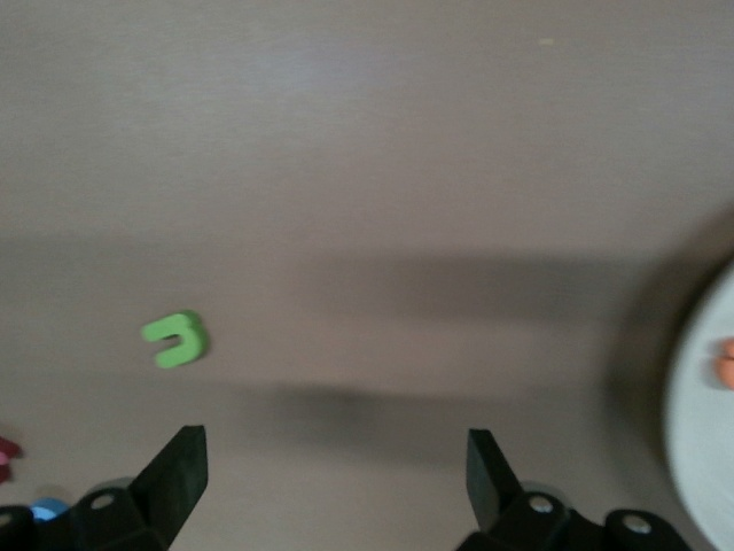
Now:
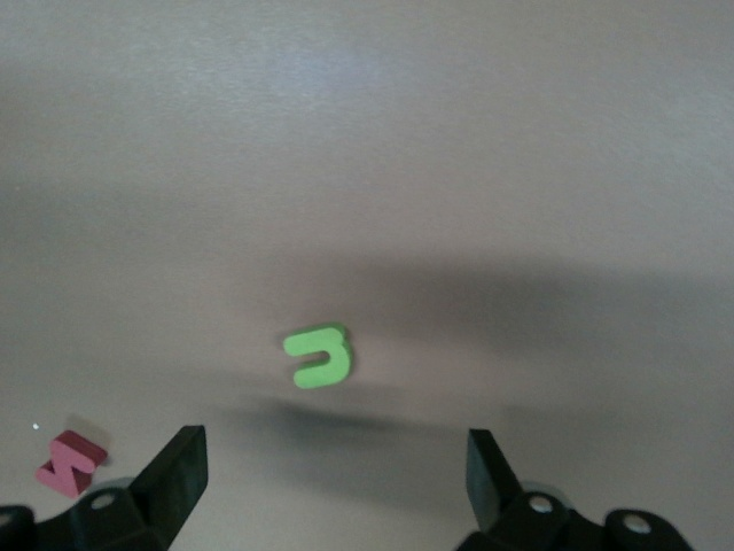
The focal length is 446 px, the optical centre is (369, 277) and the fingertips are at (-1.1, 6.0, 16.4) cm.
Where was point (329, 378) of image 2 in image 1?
[184, 358]
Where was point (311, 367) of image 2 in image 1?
[169, 350]
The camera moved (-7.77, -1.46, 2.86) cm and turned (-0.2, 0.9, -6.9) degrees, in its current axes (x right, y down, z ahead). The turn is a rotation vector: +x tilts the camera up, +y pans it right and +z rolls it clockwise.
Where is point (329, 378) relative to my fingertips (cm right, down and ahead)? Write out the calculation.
Match in image 1: (184, 358)
Lens distortion: small
With the camera's turn undone = (184, 358) rotated by (0.2, -0.9, 6.9) degrees = (167, 334)
Disparity in x = 167 - 329 = -162 px
Pixels from centre = 167 - 369 = -202 px
Depth = (focal length × move right - pixels from centre × move ahead) / disparity = (446 × (-7.77) - (-202) × 2.86) / (-162) = (-3465.42 - (-577.72)) / (-162) = -2887.7 / (-162) = 17.8 cm
Right of the camera = (x - centre x) × depth / focal length = (329 - 369) × 17.8 / 446 = -1.6 cm
Down from the camera = (y - centre y) × depth / focal length = (378 - 277) × 17.8 / 446 = 4.0 cm
From the fingertips = (right, down, depth) - fingertips = (-1.6, 4.0, 17.8) - (-1.1, 6.0, 16.4) = (-0.5, -2.0, 1.4) cm
Between the fingers? no
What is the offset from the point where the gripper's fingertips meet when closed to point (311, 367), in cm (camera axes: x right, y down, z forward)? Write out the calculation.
Match in image 1: (169, 350)
Lens distortion: small
With the camera's turn undone = (169, 350) rotated by (0.2, -0.9, 6.9) degrees = (153, 324)
Disparity in x = 153 - 311 = -158 px
Pixels from centre = 153 - 369 = -216 px
Depth = (focal length × move right - pixels from centre × move ahead) / disparity = (446 × (-7.77) - (-216) × 2.86) / (-158) = (-3465.42 - (-617.76)) / (-158) = -2847.66 / (-158) = 18.0 cm
Right of the camera = (x - centre x) × depth / focal length = (311 - 369) × 18.0 / 446 = -2.3 cm
Down from the camera = (y - centre y) × depth / focal length = (367 - 277) × 18.0 / 446 = 3.6 cm
From the fingertips = (right, down, depth) - fingertips = (-2.3, 3.6, 18.0) - (-1.1, 6.0, 16.4) = (-1.2, -2.4, 1.6) cm
Between the fingers? no
